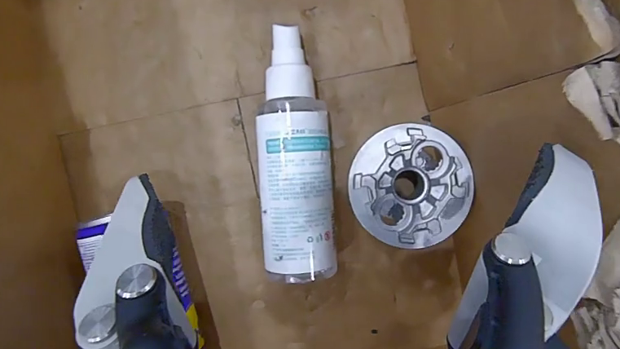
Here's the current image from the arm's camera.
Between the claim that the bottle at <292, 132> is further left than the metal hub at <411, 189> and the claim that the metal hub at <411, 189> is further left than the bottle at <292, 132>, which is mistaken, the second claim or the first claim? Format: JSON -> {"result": "the second claim"}
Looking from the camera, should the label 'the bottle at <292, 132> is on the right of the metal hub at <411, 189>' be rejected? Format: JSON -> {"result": "yes"}
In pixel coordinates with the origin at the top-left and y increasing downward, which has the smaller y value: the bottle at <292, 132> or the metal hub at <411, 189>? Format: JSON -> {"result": "the bottle"}
